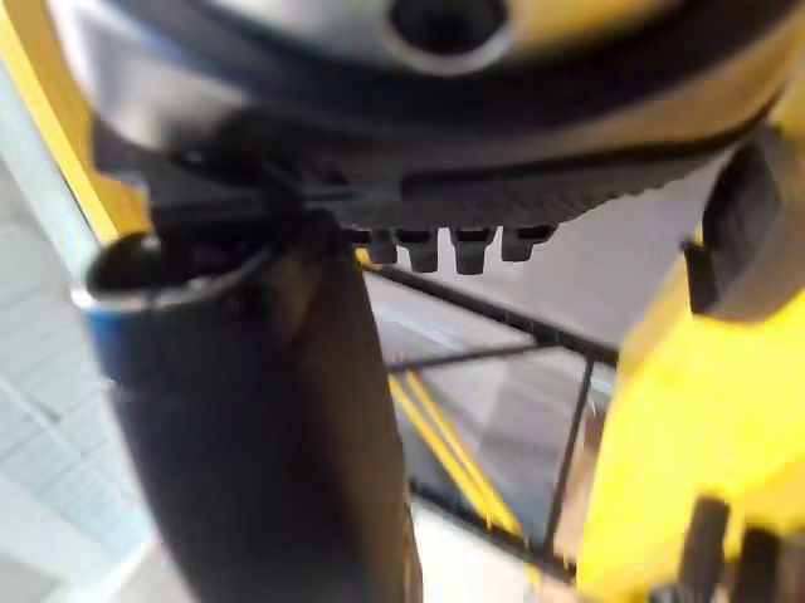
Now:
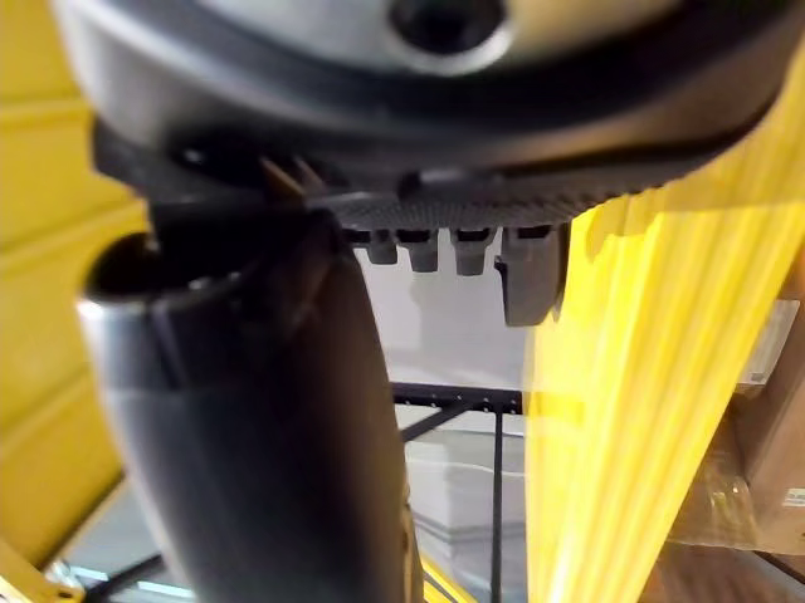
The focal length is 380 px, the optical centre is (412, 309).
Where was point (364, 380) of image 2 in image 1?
on the gripper
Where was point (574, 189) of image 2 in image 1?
on the gripper
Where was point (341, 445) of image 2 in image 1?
on the gripper
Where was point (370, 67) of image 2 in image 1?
moved
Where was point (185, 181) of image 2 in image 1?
on the gripper
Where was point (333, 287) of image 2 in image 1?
on the gripper
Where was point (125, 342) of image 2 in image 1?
on the gripper
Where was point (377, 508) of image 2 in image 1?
on the gripper
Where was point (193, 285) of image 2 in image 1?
on the gripper
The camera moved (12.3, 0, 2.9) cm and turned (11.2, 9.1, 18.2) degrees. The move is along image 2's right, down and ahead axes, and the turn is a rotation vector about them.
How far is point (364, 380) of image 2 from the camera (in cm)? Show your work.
Same point in image 1: it moves with the camera, so can't triangulate
Depth ≈ 7.2 cm
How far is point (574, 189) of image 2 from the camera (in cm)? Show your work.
Same point in image 1: it moves with the camera, so can't triangulate
Depth ≈ 6.2 cm
